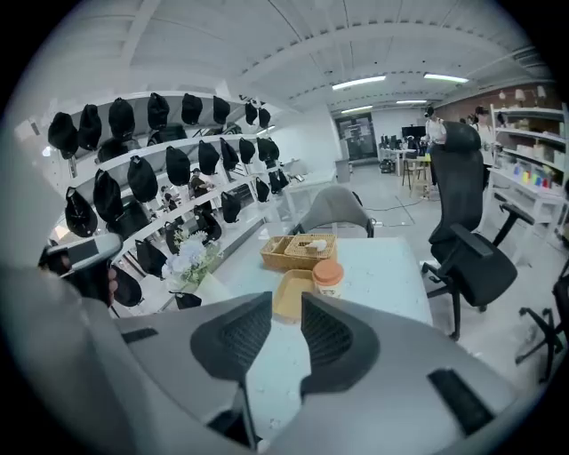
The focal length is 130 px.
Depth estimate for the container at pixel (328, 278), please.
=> 32.3cm
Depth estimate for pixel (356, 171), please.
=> 517.2cm
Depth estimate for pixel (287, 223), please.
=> 226.3cm
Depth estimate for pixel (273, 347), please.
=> 30.4cm
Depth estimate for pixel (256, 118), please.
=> 133.0cm
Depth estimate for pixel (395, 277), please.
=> 35.6cm
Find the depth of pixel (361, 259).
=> 48.3cm
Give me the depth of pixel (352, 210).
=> 90.2cm
